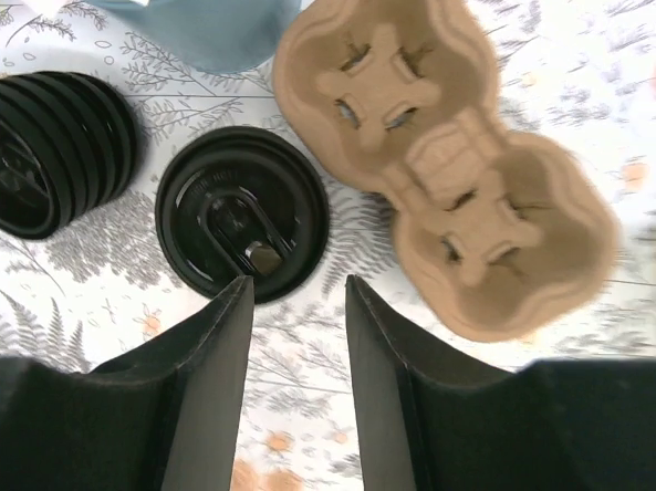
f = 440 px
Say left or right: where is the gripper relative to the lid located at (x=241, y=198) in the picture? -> Right.
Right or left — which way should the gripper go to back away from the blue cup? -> Right.
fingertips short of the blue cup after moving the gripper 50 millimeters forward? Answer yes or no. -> Yes.
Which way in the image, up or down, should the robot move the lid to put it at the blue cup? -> Up.
